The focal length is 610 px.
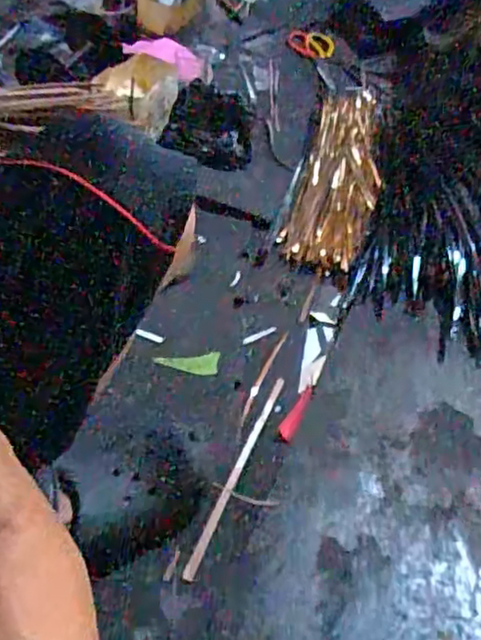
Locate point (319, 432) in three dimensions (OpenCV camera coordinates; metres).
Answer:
(0.087, 0.117, 0.695)

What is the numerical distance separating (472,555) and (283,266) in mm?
413

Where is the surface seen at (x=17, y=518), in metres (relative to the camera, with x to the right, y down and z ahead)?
(-0.106, 0.092, 0.329)

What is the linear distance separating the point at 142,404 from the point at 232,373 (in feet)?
0.36

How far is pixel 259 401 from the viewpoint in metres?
0.72

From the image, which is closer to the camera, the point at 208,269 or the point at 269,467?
the point at 269,467

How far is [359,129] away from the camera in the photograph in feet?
3.51

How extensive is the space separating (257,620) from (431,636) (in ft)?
0.49

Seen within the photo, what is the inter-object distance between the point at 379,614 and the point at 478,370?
292 mm

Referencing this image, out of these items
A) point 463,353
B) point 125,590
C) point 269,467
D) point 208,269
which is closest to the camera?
point 125,590

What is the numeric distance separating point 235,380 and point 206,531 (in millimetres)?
168

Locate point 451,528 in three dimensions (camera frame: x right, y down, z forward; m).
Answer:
(0.204, 0.195, 0.624)

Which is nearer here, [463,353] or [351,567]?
[351,567]

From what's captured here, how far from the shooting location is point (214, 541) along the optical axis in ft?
2.06

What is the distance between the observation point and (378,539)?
0.62 metres

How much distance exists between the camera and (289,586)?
0.60 meters

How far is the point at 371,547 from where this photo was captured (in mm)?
616

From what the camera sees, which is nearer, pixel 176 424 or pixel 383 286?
pixel 176 424

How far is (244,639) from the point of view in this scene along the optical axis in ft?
1.91

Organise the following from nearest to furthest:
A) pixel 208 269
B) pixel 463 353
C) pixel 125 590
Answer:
pixel 125 590 → pixel 463 353 → pixel 208 269

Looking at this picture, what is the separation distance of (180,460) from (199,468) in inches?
0.83

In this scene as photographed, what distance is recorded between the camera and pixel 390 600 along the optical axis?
0.59m

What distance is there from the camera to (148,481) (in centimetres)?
64.5
